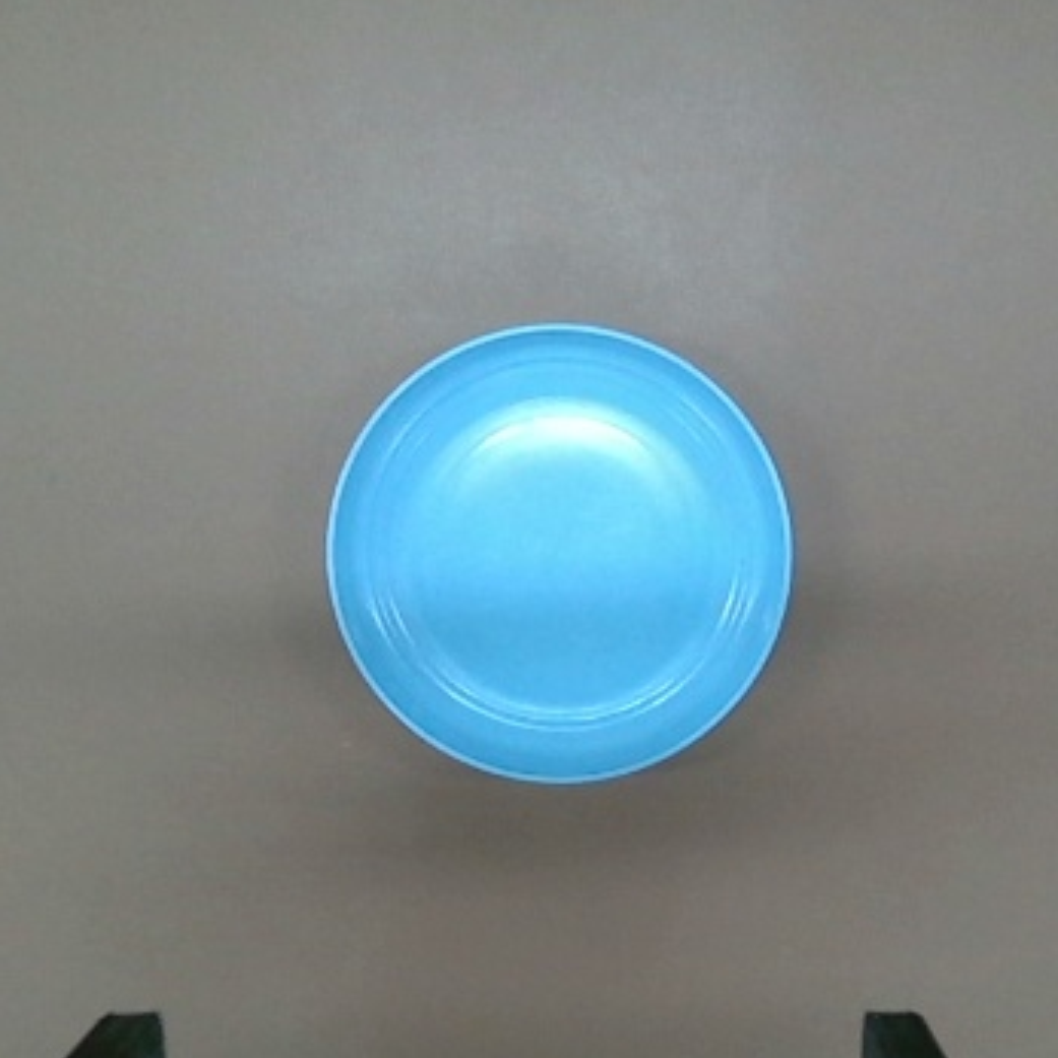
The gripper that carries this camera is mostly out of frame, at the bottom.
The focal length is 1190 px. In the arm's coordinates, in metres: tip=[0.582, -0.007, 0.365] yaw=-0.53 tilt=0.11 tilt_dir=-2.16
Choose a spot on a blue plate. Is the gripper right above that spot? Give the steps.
Blue plate: at (559, 547)
Where the gripper would land: (573, 570)
Offset right in the picture ≈ -0.006 m
Offset up in the picture ≈ 0.010 m
Picture right, in the arm's axes = (cos(yaw), sin(yaw)) = (cos(-0.53), sin(-0.53)) = (0.863, -0.506)
Picture up, in the arm's axes = (-sin(yaw), cos(yaw)) = (0.506, 0.863)
Move = offset right × picture right + offset up × picture up = -0.006 × (0.863, -0.506) + 0.010 × (0.506, 0.863) = (0.000, 0.012) m
Target = tip + move = (0.582, -0.007) + (0.000, 0.012) = (0.582, 0.005) m
Distance to move = √(0.000² + 0.012²) = 0.012 m
Lined up (within 0.02 m)? 0.012 < 0.02, so yes
